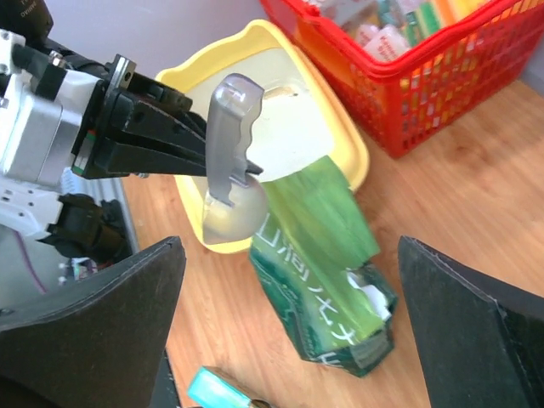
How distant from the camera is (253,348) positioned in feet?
1.725

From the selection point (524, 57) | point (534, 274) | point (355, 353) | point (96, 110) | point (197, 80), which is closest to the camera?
point (96, 110)

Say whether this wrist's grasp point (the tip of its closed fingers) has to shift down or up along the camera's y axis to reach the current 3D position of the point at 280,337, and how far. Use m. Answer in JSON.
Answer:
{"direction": "down", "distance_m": 0.174}

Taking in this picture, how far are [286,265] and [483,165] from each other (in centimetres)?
35.5

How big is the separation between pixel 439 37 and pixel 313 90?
0.204 m

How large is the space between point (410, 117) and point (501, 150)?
17.3 centimetres

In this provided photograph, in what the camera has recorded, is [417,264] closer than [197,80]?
Yes

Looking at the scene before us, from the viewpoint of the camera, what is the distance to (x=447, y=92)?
1.562 feet

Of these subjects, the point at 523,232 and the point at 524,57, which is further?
the point at 524,57

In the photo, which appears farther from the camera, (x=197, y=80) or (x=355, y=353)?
(x=197, y=80)

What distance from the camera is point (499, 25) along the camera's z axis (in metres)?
0.406

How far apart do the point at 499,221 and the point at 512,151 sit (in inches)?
4.62

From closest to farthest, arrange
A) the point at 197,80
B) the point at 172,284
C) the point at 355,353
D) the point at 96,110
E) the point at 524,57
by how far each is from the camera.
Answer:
the point at 172,284 → the point at 96,110 → the point at 355,353 → the point at 524,57 → the point at 197,80

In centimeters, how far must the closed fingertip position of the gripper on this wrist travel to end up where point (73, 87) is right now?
14.4

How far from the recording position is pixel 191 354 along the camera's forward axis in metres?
0.112

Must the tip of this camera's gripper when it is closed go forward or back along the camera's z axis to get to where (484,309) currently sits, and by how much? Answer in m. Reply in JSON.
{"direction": "back", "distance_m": 0.075}

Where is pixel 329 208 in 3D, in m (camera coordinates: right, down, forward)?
(0.062, 0.005, 0.388)

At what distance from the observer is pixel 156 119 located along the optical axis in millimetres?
240

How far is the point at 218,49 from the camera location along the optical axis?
0.624m

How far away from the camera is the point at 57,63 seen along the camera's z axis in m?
0.178

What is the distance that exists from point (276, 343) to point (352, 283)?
0.239 m

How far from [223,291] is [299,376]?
0.173 meters

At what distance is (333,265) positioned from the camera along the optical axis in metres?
0.344

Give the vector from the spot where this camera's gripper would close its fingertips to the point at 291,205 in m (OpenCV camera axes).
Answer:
(0.014, -0.015, 0.231)

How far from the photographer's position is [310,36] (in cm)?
52.4

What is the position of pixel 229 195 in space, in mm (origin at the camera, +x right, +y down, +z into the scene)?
(-31, -6, 272)

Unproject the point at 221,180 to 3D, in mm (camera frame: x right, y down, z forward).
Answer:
(-34, -16, 255)
